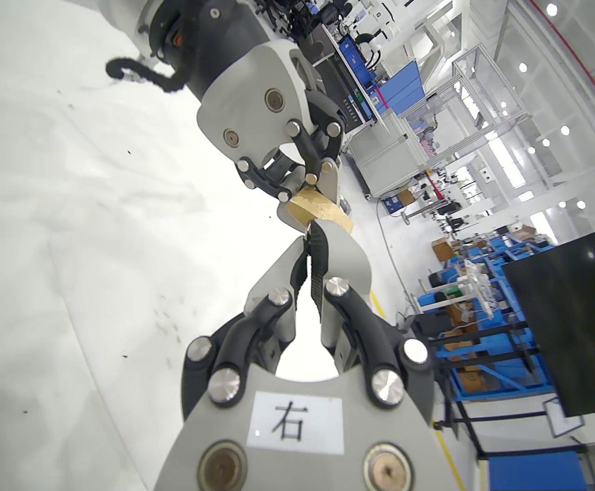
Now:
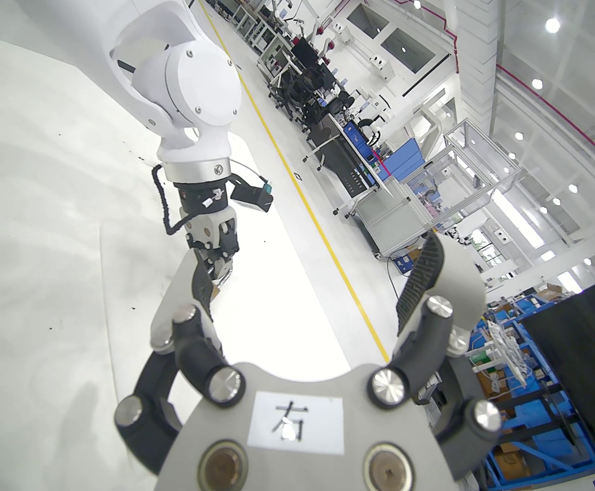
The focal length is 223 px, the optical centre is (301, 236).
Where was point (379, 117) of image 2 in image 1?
[381, 32]
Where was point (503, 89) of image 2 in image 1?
[514, 11]
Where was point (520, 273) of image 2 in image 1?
[496, 212]
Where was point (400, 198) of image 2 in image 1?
[397, 135]
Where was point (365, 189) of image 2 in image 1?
[360, 122]
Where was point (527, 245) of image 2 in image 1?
[508, 184]
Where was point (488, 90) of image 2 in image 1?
[499, 10]
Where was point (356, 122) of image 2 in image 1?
[353, 36]
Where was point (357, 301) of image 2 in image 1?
hidden
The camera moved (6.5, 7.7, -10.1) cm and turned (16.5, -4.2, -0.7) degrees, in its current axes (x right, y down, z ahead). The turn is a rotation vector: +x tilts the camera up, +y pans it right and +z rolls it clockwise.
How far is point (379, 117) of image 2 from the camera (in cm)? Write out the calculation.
Same point in image 1: (381, 32)
Lens distortion: too large to triangulate
Estimated depth ~ 373.3 cm
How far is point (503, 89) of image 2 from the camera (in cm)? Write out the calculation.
Same point in image 1: (514, 11)
Lens distortion: too large to triangulate
Estimated depth ~ 428.6 cm
